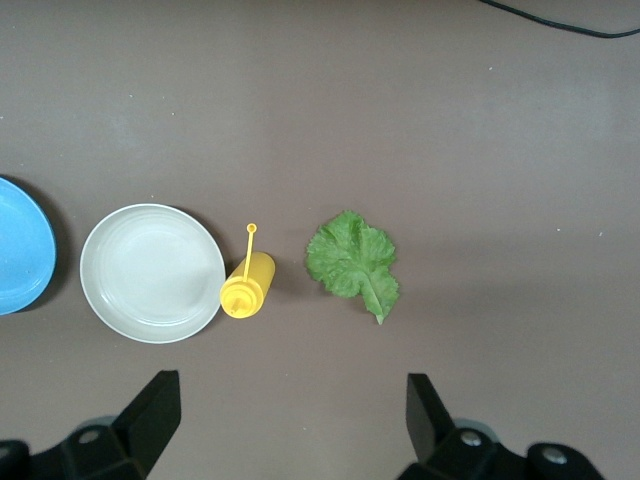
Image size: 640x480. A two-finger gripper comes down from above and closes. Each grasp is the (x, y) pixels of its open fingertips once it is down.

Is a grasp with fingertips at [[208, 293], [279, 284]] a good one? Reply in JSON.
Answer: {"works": true}

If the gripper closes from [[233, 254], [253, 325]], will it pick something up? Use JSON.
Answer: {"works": true}

